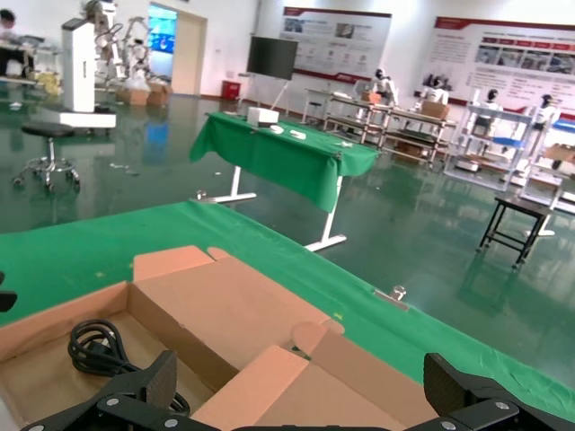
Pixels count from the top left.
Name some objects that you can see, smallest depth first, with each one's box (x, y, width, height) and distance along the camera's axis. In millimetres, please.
coiled black cable: [67, 320, 123, 97]; 424 mm
open cardboard box: [0, 247, 436, 183]; 455 mm
black stool: [477, 196, 75, 73]; 2262 mm
white box: [247, 107, 32, 21]; 2335 mm
black stool: [13, 121, 67, 71]; 2577 mm
white humanoid robot: [518, 94, 43, 83]; 4076 mm
wall poster board: [420, 17, 155, 100]; 4485 mm
white humanoid robot: [464, 89, 39, 48]; 4607 mm
open cardboard box: [421, 101, 29, 18]; 4840 mm
white humanoid robot: [420, 77, 29, 28]; 4976 mm
white humanoid robot: [371, 68, 28, 38]; 5310 mm
wall poster board: [280, 7, 112, 77]; 5666 mm
black monitor: [247, 37, 50, 43]; 5726 mm
open cardboard box: [116, 89, 33, 17]; 6056 mm
open cardboard box: [147, 82, 26, 24]; 6260 mm
red box: [221, 81, 20, 20]; 6350 mm

